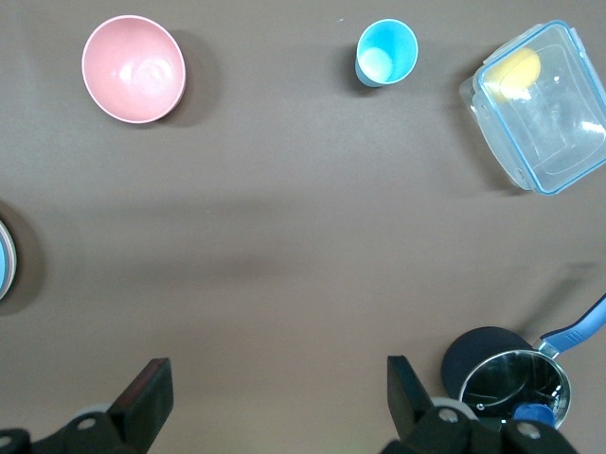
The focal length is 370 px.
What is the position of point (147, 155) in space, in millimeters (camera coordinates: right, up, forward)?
(-240, 111, 554)

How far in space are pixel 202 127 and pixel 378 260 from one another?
0.34 metres

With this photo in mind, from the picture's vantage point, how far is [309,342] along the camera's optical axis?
2.021 feet

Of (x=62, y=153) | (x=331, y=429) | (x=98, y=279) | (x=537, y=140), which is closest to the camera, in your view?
(x=537, y=140)

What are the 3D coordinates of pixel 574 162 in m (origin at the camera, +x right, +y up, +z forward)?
(0.381, 0.094, 0.514)

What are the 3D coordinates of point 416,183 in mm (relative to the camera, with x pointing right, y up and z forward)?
(172, 69, 570)

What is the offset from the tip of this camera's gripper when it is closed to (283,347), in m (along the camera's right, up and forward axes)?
(-0.026, -0.141, 0.453)

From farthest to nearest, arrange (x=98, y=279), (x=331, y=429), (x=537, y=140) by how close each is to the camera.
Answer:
(x=331, y=429) → (x=98, y=279) → (x=537, y=140)

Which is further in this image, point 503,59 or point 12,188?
point 12,188

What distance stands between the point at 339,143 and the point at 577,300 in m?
0.48

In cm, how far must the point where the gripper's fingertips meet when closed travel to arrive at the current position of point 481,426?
8.5

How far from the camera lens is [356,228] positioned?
581 millimetres

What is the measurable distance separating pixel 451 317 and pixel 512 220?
0.610 ft

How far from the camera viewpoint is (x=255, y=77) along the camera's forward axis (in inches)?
21.11

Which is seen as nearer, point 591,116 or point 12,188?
point 591,116

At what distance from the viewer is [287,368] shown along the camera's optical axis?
0.62m

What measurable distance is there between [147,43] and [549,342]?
0.73 m

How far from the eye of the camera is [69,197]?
0.56 m

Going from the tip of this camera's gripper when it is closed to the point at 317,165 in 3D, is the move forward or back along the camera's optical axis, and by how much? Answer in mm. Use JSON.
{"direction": "forward", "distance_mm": 398}

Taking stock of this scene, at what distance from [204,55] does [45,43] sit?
0.23 meters

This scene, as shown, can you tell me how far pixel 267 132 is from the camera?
1.808 ft

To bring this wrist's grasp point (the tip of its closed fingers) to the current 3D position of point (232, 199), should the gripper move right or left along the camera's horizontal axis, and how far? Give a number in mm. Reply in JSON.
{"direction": "left", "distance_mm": 102}

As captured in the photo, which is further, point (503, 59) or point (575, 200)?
point (575, 200)

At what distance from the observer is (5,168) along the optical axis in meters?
0.55

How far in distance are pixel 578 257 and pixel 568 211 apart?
0.08 m

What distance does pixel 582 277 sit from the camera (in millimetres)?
602

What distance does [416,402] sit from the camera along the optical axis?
0.11 metres
